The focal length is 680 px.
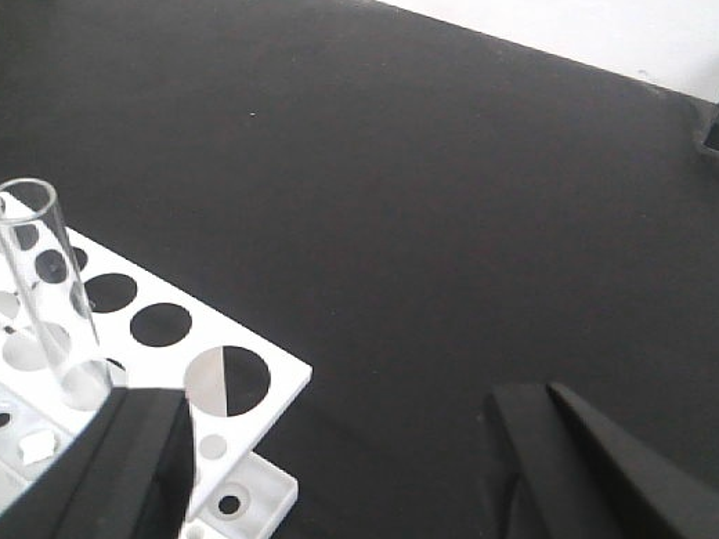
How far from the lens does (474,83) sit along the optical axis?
63.6 centimetres

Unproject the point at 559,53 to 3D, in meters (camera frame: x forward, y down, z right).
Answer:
(0.693, -0.218, 0.200)

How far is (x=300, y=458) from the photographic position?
335mm

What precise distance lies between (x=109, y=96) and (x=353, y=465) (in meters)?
0.387

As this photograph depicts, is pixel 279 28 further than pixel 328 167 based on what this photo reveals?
Yes

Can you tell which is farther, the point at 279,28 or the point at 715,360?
the point at 279,28

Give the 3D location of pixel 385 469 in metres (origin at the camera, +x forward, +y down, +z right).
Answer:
(0.336, 0.097, 0.012)

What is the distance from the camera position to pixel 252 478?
0.313m

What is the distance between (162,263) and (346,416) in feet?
0.513

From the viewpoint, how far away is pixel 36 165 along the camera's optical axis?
19.06 inches

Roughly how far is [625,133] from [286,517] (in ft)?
1.468

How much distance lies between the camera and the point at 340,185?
1.644 ft

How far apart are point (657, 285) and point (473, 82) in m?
0.274

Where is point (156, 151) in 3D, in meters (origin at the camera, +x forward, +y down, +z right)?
(0.510, -0.089, -0.153)

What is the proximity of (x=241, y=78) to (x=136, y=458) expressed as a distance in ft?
1.810

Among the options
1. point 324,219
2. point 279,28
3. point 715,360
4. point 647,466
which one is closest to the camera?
point 647,466

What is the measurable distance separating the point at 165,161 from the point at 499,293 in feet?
0.851

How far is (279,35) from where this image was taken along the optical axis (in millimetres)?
673

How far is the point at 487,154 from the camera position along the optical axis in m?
0.551

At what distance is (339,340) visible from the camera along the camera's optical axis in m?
0.393

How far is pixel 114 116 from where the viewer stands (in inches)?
21.17

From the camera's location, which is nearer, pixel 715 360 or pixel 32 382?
pixel 32 382

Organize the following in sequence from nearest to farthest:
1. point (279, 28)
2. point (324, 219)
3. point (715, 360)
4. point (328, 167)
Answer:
point (715, 360) < point (324, 219) < point (328, 167) < point (279, 28)
